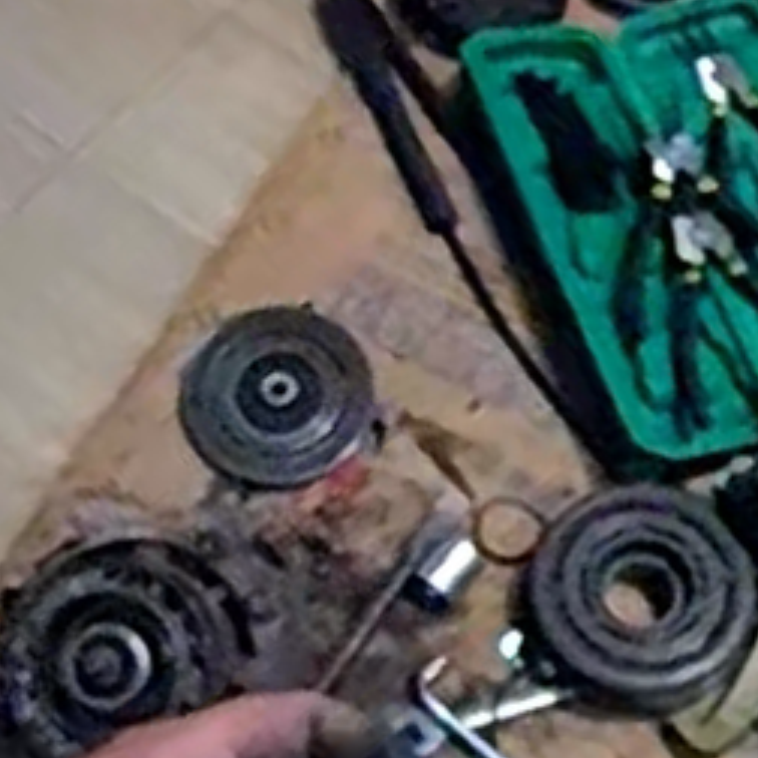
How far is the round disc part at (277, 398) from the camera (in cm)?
100.3
